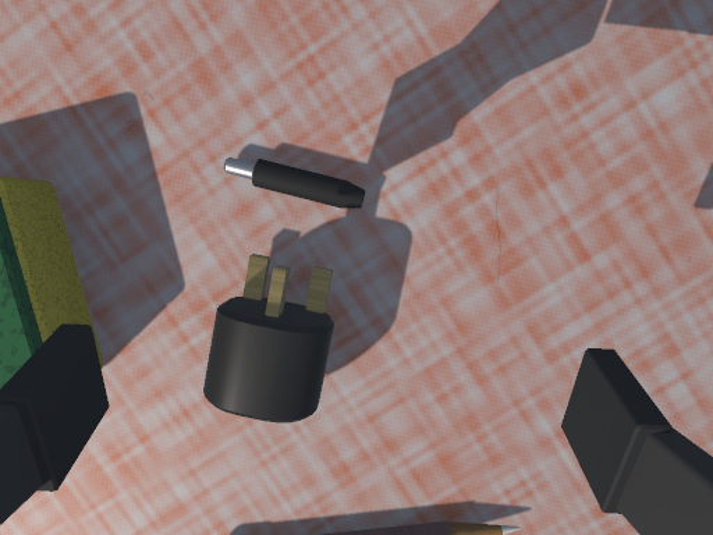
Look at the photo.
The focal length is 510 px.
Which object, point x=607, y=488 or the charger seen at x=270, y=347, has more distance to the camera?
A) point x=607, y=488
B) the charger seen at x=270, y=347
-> B) the charger seen at x=270, y=347
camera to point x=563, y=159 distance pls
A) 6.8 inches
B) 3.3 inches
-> A) 6.8 inches
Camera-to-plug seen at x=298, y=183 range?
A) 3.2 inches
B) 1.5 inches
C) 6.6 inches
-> C) 6.6 inches
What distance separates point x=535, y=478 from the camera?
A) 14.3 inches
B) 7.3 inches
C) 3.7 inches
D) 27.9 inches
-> B) 7.3 inches
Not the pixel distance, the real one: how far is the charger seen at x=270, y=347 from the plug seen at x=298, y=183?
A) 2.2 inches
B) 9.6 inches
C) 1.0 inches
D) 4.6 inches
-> A) 2.2 inches
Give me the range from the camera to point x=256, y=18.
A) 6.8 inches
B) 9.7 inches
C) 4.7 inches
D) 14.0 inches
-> A) 6.8 inches
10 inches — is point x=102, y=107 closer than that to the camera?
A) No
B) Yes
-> B) Yes
